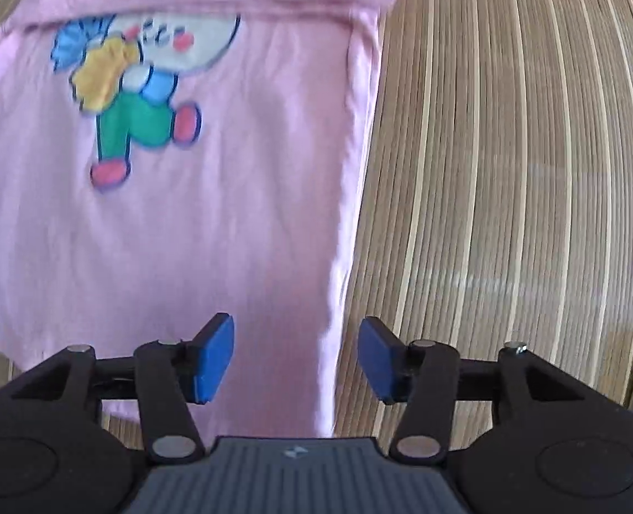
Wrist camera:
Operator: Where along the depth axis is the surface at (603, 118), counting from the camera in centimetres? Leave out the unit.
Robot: 19.3
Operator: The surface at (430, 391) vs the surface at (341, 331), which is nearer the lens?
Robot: surface at (430, 391)
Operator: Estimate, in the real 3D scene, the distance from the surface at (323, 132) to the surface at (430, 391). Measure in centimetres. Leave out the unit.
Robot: 15.5
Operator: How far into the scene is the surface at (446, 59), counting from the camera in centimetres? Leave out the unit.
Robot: 20.8
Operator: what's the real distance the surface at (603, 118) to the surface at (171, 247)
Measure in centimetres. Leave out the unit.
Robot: 25.8
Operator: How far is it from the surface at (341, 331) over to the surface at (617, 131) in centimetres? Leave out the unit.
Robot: 20.0
